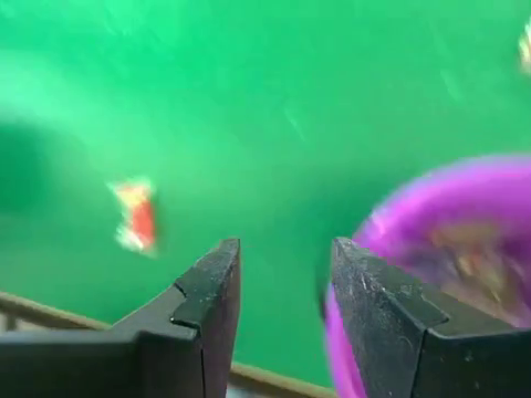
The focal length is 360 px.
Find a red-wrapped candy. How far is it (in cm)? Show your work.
Pixel: (136, 216)
Endpoints: (131, 179), (139, 253)
Apparent size = √((139 - 131)² + (253 - 179)²) = 74 px
Real size ≈ 7.4 cm
Distance from the camera = focal length · real size / apparent size = 360 · 7.4 / 74 = 36.0 cm
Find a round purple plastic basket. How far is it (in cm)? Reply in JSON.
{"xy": [485, 260], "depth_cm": 25.1}
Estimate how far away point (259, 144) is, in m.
0.321
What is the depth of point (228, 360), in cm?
8.6
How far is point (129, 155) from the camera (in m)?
0.358
